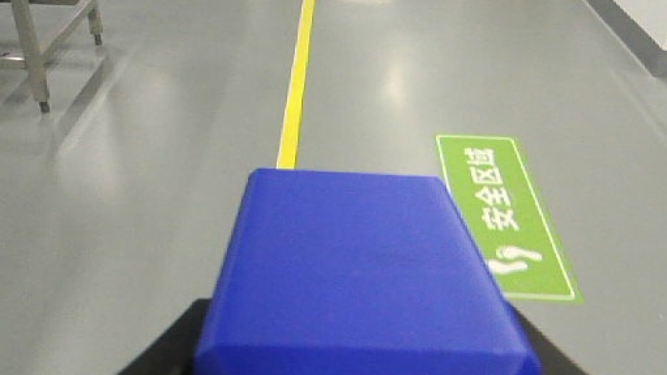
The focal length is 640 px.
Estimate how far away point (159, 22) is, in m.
2.832
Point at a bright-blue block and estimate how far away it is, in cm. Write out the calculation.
Position in the image: (364, 359)
Edge pixels: (199, 344), (527, 344)
Span in the image = 527 − 199 = 328 px
True span ≈ 4.5 cm
Depth = focal length × true span ÷ span in the image = 640 × 4.5 ÷ 328 = 8.8 cm
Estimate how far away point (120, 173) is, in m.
1.898
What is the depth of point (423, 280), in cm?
10.4
